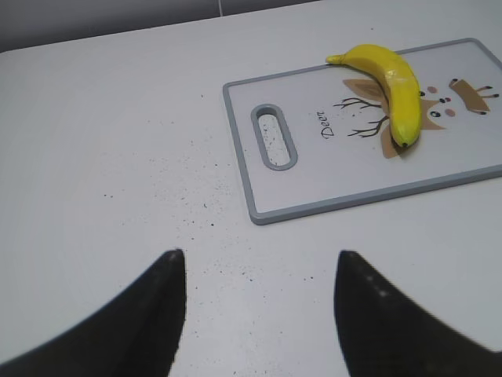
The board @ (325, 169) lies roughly 306 mm from the fingertips.
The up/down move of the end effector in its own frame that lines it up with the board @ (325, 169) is 64 mm down.
